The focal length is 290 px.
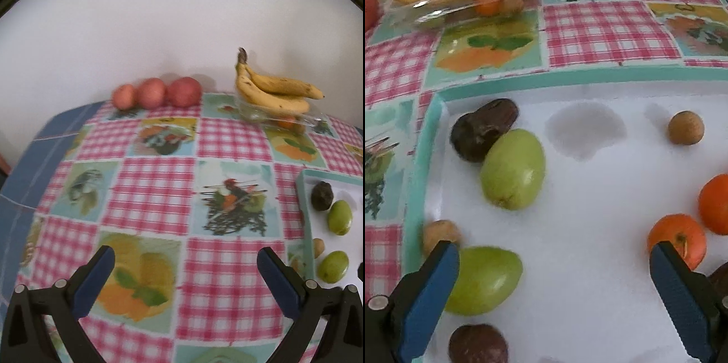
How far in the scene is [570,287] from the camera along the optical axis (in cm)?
16.6

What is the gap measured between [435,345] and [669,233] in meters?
0.162

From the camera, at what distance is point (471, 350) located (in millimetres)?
131

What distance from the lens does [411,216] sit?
16.8 cm

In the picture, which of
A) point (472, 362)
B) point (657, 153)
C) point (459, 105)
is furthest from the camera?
point (459, 105)

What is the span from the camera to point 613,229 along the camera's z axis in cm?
17.7

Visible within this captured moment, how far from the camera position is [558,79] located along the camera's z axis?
203 mm

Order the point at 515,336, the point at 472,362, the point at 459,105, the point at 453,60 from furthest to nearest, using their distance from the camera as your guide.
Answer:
the point at 453,60, the point at 459,105, the point at 515,336, the point at 472,362

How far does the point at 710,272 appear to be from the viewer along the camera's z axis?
158 millimetres

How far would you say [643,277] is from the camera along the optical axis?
0.164 meters

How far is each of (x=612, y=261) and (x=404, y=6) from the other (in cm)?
30.5

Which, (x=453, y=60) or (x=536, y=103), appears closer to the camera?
(x=536, y=103)

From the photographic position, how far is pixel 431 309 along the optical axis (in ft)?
0.271

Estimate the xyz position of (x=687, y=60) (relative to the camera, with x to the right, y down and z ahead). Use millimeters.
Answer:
(130, -111, 224)

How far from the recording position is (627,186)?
18.7 centimetres

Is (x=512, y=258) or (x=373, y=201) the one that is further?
(x=373, y=201)

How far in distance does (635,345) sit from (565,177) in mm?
120

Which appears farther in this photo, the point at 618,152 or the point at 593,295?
the point at 618,152

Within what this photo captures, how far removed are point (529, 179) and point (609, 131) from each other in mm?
78

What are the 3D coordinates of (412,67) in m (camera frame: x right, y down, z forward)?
(-0.141, -0.117, 0.259)

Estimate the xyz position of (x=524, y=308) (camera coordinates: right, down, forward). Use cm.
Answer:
(-1.4, 7.8, 16.4)

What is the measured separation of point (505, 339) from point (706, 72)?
24.1 cm

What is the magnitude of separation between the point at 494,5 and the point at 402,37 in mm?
133
